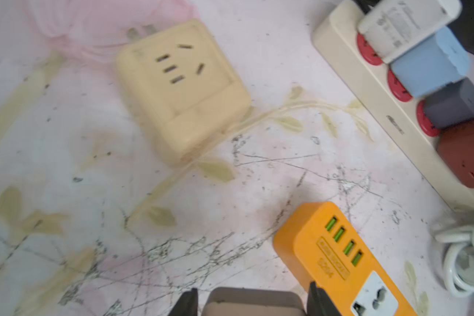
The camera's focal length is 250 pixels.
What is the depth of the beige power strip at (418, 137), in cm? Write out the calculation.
True span ~ 24.0 cm
Opposite edges: (328, 16), (472, 209)
Span in pixels = sqrt((472 - 328)**2 + (209 - 16)**2) = 241 px
Depth = focal length * true span / span in pixels = 250 * 24.0 / 241 = 24.9 cm
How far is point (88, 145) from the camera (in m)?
0.159
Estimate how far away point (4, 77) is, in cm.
15.0
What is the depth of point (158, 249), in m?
0.163
